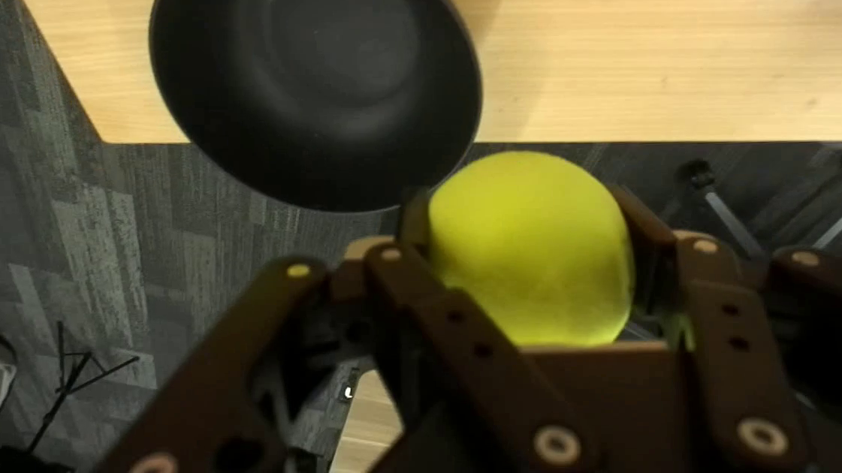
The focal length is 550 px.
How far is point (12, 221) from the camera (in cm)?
173.7
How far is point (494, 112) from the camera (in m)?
0.359
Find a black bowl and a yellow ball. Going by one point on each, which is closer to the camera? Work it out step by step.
Black bowl: pixel (317, 68), depth ≈ 34.8 cm
Yellow ball: pixel (527, 226), depth ≈ 13.5 cm
Depths: 13.5 < 34.8
Closer: yellow ball
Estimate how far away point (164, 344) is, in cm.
214.4
